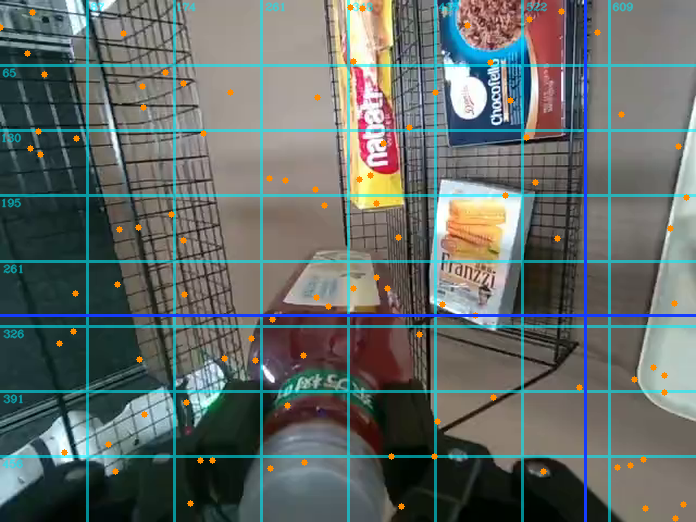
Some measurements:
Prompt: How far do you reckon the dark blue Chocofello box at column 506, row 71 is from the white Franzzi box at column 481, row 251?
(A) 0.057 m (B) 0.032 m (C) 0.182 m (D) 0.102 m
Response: C

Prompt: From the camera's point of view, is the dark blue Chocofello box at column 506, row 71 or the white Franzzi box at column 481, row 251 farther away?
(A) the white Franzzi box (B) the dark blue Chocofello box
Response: A

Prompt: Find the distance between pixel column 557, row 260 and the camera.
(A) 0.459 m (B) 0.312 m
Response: A

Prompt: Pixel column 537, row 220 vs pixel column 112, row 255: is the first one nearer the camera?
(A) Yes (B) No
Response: A

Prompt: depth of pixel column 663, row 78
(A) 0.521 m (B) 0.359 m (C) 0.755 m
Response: B

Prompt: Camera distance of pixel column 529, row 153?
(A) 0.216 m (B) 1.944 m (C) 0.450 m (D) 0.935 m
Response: C

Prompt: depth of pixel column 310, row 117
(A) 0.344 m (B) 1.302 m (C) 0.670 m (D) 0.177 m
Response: C

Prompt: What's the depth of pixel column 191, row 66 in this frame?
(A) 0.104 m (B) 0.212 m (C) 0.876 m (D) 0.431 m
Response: C

